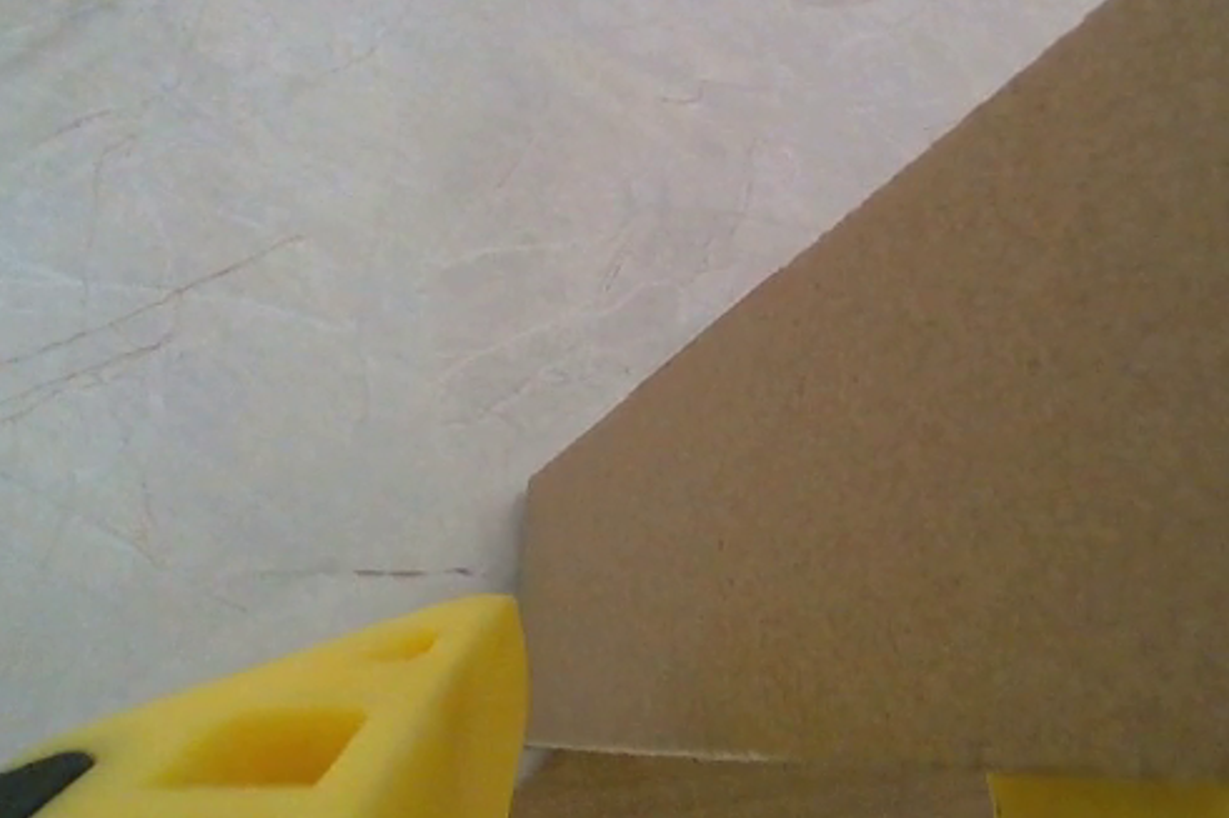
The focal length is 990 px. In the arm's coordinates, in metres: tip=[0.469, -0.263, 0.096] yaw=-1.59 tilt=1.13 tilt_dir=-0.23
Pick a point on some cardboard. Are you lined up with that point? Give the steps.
Cardboard: pixel (1035, 484)
Where the gripper would land if lowered straight down: (747, 647)
Gap right in the picture: about -0.001 m
Gap up in the picture: about -0.001 m
Picture right, in the arm's axes = (cos(yaw), sin(yaw)) = (cos(-1.59), sin(-1.59)) = (-0.019, -1.000)
Picture up, in the arm's axes = (-sin(yaw), cos(yaw)) = (1.000, -0.019)
Move = gap right * picture right + gap up * picture up = -0.001 * (-0.019, -1.000) + (-0.001) * (1.000, -0.019) = (-0.001, 0.001) m
Goal = tip + move = (0.469, -0.263) + (-0.001, 0.001) = (0.468, -0.262) m
Length of the move = sqrt((-0.001)^2 + 0.001^2) = 0.001 m
Lined up (within 0.02 m)? 0.001 < 0.02, so yes
